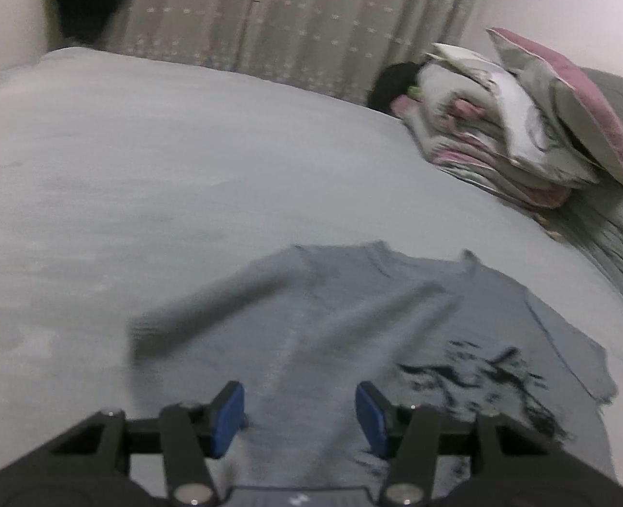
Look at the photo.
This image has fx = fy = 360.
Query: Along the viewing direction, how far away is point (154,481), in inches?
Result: About 5.7 inches
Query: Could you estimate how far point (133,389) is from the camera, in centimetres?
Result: About 18.4 centimetres
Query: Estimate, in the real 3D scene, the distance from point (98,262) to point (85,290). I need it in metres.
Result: About 0.034 metres
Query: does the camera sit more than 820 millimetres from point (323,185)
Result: No
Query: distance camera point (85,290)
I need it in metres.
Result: About 0.232 metres
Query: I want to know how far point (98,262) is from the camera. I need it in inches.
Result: About 10.2 inches
